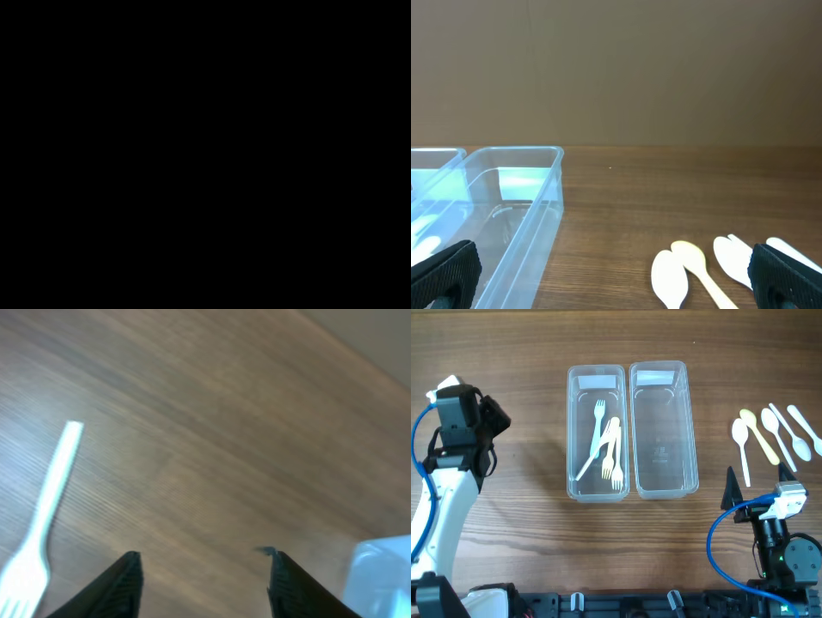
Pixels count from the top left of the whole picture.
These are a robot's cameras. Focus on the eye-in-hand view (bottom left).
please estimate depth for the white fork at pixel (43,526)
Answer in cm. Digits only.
21.3
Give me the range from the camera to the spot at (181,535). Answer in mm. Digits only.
241
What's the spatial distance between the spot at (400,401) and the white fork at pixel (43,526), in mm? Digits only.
449
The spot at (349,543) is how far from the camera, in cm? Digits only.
28.7
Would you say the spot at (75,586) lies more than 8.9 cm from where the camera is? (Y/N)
Y
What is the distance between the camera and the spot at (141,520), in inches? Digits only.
9.3
